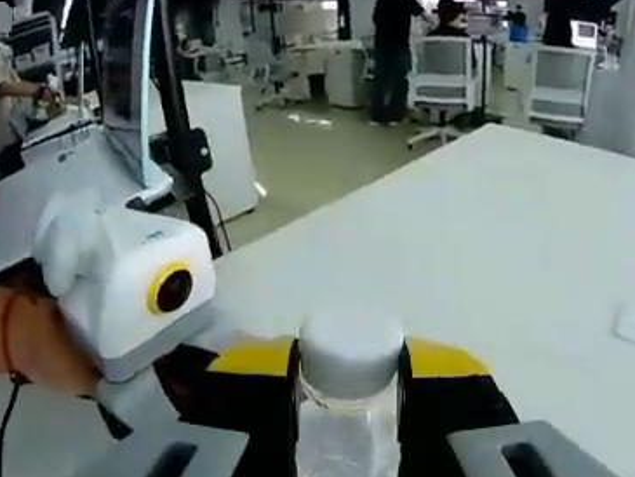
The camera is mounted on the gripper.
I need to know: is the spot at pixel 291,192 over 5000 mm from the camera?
No.
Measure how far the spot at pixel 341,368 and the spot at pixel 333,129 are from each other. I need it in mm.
~3393 mm.
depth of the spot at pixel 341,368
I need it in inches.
~4.0 in.
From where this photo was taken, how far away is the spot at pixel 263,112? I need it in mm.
~4142 mm.
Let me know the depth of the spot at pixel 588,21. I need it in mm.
~1950 mm.
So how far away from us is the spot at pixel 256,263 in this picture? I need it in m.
~0.471 m.
